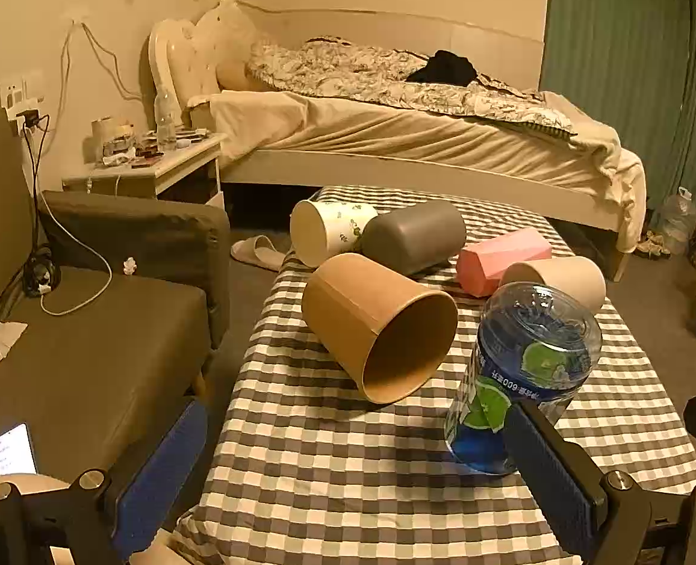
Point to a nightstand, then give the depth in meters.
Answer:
(153,172), 0.835 meters

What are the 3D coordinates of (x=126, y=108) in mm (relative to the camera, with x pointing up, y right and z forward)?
(659, -826, 1096)

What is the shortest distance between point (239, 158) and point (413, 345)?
1.252 m

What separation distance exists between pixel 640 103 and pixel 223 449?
3.602 metres

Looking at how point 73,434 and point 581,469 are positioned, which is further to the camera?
point 73,434

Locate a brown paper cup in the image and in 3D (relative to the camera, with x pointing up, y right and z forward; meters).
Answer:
[380, 324], at (-0.024, 0.019, 0.209)

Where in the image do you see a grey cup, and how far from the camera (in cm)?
[413, 243], 34.6 cm

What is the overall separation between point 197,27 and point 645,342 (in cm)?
230.7

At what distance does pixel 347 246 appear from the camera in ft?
1.243

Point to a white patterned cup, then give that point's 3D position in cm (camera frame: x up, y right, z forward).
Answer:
(329,231), at (4.9, -1.8, 35.7)

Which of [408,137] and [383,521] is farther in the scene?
[408,137]

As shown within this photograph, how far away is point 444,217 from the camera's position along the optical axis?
0.376m

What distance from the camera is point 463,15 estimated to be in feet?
6.836

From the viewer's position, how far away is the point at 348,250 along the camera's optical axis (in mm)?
383

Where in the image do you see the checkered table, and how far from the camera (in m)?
(368, 487), 0.193 m

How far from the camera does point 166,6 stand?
108.8 centimetres

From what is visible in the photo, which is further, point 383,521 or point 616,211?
point 616,211

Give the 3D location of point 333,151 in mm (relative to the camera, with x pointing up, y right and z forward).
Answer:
(473, -52, 1284)

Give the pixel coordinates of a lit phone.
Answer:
(14, 448)

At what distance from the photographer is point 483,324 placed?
176 mm

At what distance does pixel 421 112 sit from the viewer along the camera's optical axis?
1225 millimetres

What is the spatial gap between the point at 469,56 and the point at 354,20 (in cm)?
87.2

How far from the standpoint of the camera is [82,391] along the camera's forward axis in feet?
1.482
